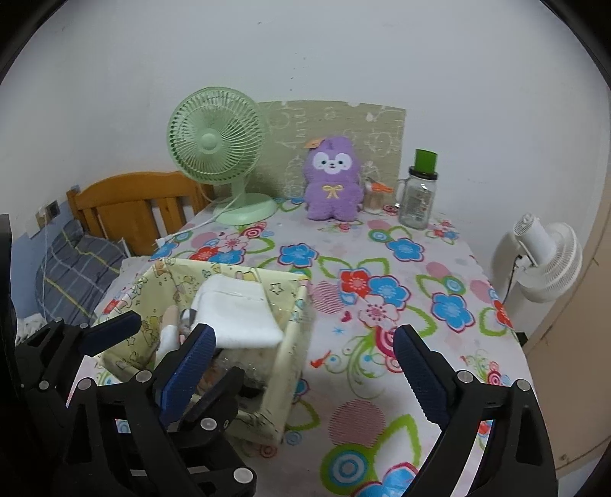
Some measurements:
Input: Can you tell how far the yellow fabric basket seen at (291, 337) is from the camera (cm)? Answer in a sentence.
Output: The depth is 18.1 centimeters.
Input: Can you tell how far the folded white towel seen at (236, 312) is from the camera (cm)? Answer in a sentence.
Output: The depth is 18.8 centimeters.
Input: Can you tell how far the purple plush toy seen at (334, 180) is from the camera (cm)? Answer in a sentence.
Output: The depth is 51.9 centimeters.
